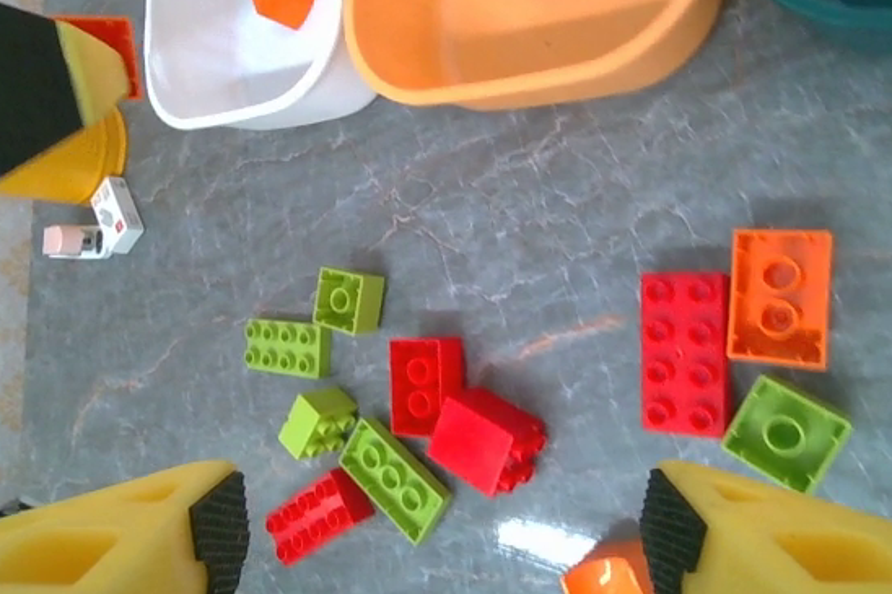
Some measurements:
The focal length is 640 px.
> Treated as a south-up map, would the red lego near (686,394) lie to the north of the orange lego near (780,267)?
yes
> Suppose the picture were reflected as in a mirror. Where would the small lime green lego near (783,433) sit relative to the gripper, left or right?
left
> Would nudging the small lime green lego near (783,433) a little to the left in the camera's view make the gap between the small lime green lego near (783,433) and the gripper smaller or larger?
smaller
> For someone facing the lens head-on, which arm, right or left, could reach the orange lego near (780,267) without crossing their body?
left
